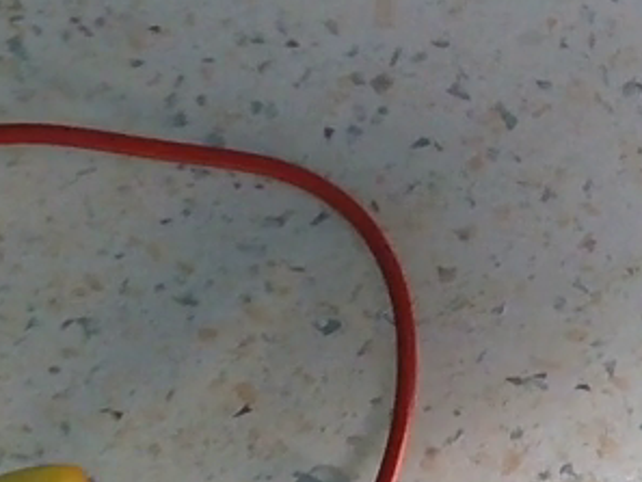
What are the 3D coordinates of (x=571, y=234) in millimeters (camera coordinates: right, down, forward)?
(41, -1, 136)

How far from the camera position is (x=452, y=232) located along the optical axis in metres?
0.137

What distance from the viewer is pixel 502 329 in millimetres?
138

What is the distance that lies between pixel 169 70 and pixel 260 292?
39mm

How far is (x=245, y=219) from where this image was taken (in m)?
0.138

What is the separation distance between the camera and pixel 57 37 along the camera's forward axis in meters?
0.137

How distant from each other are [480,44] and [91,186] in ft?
0.222

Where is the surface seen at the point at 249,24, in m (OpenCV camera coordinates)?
(-0.011, -0.035, 0.136)

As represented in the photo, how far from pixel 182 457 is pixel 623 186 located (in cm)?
8.5

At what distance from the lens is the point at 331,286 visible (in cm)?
13.9

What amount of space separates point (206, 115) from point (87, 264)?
3.1cm

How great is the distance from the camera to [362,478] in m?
0.141

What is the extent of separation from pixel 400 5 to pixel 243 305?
0.055m

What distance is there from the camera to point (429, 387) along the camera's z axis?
0.457ft

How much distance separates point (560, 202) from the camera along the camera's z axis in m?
0.136

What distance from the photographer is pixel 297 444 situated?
0.141m

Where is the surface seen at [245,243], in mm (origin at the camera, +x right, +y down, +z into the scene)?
(-12, 0, 139)

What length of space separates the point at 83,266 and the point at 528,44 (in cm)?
8.1
